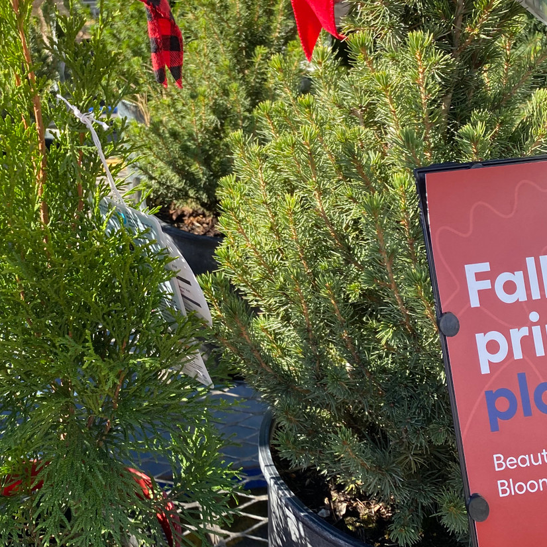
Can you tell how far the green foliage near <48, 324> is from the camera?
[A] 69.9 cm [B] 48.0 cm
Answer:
[A]
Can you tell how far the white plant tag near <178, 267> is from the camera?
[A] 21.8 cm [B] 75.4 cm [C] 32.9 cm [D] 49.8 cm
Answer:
[B]
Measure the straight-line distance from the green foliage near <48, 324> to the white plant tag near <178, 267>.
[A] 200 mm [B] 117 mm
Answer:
[B]
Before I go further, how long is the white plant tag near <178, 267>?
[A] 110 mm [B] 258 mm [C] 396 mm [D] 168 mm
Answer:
[B]
